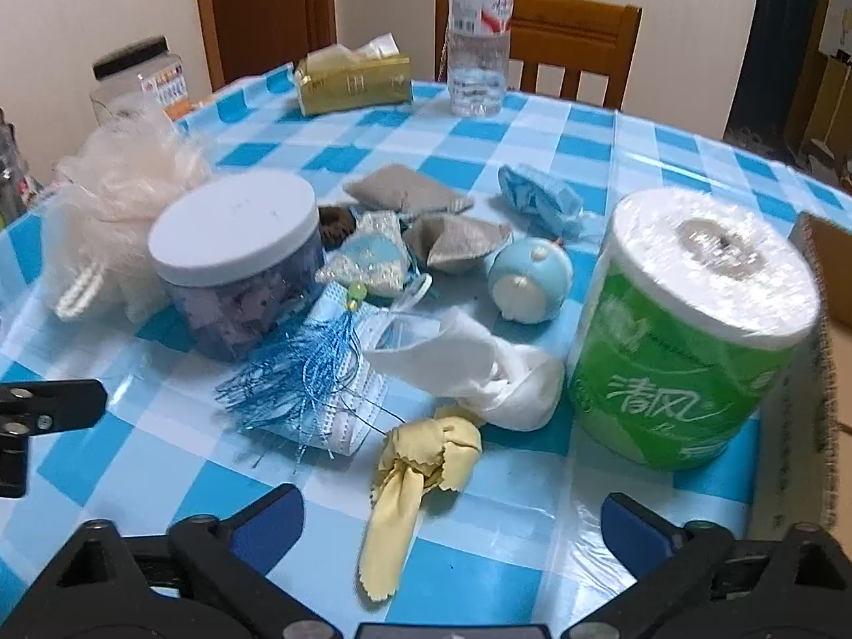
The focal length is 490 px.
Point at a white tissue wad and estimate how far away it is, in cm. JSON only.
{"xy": [503, 371], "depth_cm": 20.9}
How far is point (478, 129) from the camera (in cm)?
45.7
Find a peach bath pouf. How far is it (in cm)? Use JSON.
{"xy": [122, 208], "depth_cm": 22.1}
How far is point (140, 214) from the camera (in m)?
0.228
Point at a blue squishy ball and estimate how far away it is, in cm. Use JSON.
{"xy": [529, 277], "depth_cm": 24.3}
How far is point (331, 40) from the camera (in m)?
1.713
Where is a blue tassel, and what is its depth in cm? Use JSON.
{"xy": [304, 371], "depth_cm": 21.4}
